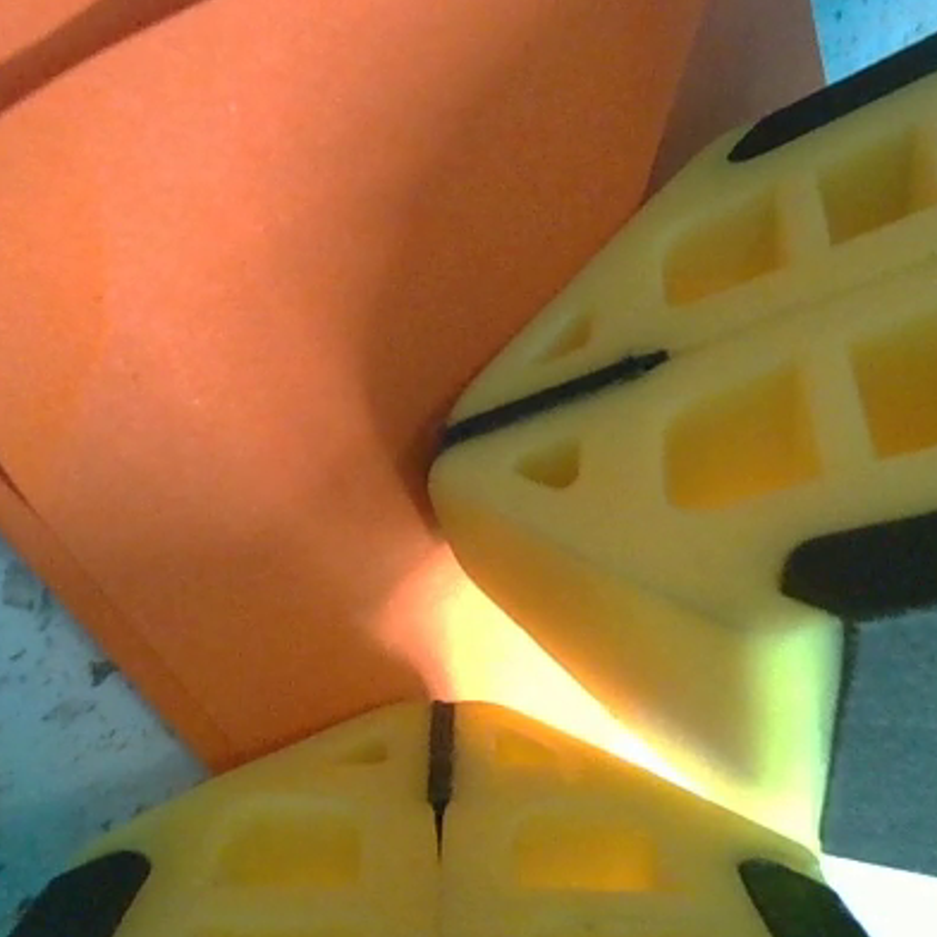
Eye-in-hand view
> What vertical jog, in the end effector's frame, puts the fingertips in line with the orange sheet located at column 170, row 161 in m? Round it. Reply in plain English.
You need 0.06 m up.
